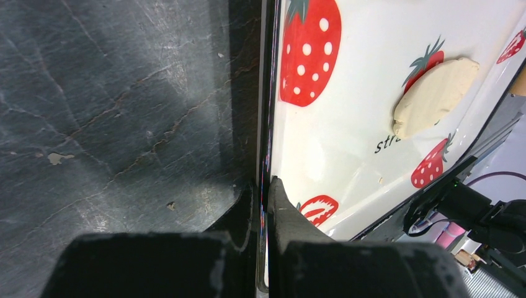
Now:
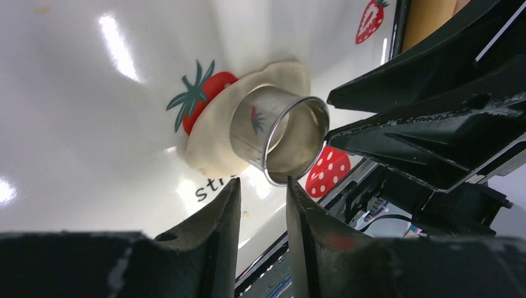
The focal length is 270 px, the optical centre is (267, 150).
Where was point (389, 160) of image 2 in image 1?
moved
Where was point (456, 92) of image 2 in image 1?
out of view
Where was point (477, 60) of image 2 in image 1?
out of view
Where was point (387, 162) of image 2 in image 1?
moved
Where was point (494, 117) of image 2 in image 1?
out of view
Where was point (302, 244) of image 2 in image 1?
on the gripper
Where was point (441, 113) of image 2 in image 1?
out of view
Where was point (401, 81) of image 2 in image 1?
out of view
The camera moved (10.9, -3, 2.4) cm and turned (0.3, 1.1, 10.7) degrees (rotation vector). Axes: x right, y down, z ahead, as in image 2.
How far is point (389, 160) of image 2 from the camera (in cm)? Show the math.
In image 1: it moved, so can't triangulate
Depth ≈ 17.1 cm
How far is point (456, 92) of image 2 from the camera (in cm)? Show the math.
In image 1: out of view, so can't triangulate
Depth ≈ 13.4 cm
